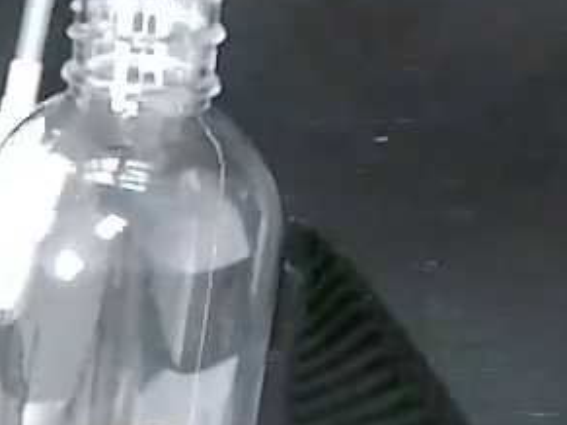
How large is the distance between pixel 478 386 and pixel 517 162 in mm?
56

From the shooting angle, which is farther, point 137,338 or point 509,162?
point 509,162

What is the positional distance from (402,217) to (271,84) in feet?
0.133

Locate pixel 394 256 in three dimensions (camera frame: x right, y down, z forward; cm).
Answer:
(2.3, 0.9, 19.4)

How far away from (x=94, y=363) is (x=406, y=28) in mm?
91

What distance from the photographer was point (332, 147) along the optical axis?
18.0 cm

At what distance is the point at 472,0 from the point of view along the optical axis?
168 mm

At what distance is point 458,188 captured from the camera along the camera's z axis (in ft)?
0.613

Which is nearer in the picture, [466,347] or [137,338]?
[137,338]

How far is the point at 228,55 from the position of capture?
0.169m

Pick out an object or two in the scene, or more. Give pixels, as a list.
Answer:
- clear bottle (110, 223)

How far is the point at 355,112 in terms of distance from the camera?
177 millimetres

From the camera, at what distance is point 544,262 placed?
19.7 cm

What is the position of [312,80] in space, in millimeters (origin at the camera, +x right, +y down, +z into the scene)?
(6, -26, 173)

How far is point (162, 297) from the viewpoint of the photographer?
4.47 inches

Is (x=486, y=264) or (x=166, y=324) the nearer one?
(x=166, y=324)

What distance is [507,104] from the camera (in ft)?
0.586
